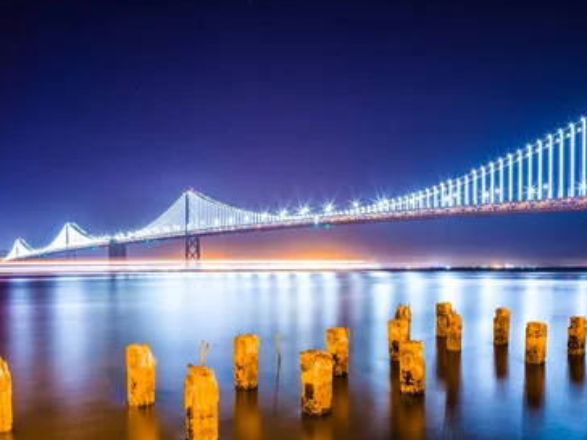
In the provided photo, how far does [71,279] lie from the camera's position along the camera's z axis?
4541 centimetres

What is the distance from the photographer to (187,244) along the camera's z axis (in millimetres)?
68562

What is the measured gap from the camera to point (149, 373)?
6.50m

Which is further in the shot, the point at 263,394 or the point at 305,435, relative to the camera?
the point at 263,394

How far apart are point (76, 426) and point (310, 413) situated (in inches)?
85.6

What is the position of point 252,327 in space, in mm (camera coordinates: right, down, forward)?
(-881, 2317, 14081)

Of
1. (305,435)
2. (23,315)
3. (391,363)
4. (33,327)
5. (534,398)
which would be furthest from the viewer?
(23,315)

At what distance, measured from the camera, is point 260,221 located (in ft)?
208

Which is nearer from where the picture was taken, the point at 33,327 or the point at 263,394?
the point at 263,394

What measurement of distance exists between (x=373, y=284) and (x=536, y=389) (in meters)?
28.4

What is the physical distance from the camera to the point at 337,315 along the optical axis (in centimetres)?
1665

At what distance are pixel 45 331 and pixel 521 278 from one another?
37.7 meters

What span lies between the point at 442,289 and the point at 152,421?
25.4 m

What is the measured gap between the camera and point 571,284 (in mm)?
34058

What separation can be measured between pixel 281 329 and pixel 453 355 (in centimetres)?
482

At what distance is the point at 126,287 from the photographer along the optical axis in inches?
1311

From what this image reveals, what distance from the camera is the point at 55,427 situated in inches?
239

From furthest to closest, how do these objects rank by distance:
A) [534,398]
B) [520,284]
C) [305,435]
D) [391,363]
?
[520,284], [391,363], [534,398], [305,435]

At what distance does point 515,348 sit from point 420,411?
4.70m

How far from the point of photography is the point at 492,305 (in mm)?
20036

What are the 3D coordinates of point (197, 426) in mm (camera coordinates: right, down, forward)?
(-755, 1626, 5170)

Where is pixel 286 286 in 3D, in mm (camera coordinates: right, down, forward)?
(-360, 3288, 32642)

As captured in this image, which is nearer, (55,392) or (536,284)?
(55,392)
